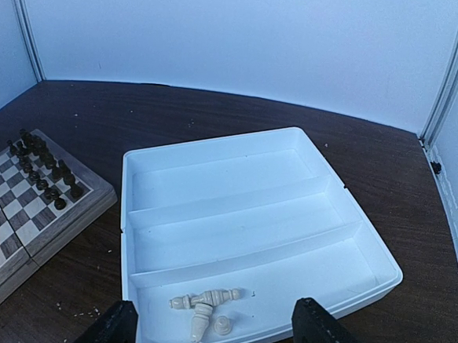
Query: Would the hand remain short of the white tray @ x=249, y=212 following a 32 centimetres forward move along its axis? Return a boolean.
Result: false
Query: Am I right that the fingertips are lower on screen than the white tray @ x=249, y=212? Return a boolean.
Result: true
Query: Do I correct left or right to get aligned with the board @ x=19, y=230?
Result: left
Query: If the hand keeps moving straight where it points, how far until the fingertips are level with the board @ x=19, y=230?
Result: about 16.3 centimetres
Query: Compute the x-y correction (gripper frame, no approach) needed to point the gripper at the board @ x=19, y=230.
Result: left: 25.1 centimetres, then down: 9.4 centimetres
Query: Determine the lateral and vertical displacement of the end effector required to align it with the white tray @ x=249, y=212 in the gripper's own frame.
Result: right: 4.6 centimetres, then down: 9.0 centimetres
